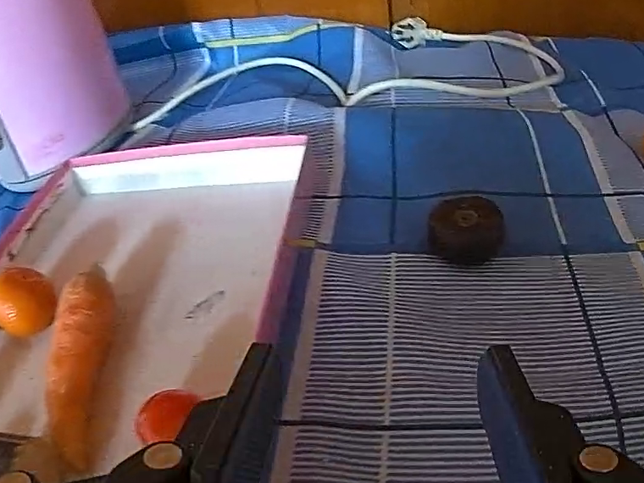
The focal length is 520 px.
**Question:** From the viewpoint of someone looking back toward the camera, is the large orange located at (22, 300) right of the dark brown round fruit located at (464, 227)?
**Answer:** yes

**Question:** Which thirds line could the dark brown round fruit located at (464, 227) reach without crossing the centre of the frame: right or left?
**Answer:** right

